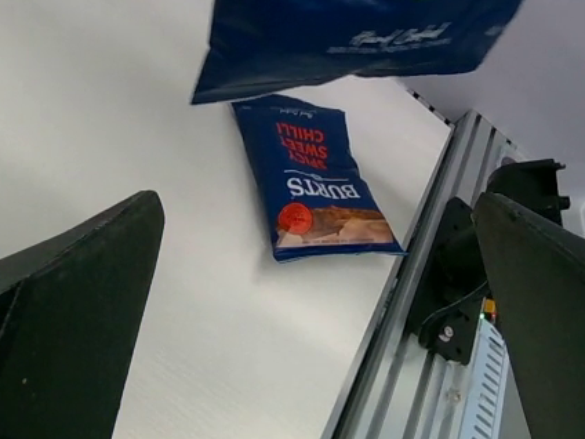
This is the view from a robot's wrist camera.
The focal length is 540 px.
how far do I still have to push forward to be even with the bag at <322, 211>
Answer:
About 17.7 cm along the axis.
